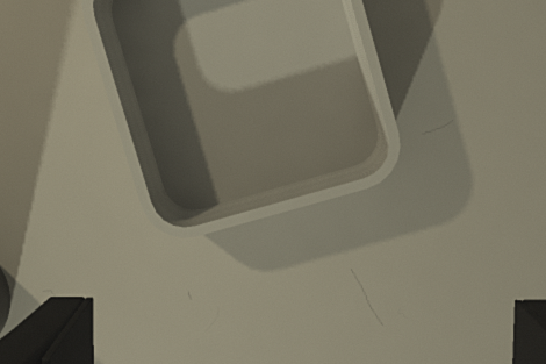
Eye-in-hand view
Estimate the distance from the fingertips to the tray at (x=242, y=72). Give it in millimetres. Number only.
186
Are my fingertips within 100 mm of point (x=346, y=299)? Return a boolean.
False
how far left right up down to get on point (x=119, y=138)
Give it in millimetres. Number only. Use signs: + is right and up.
-85, 23
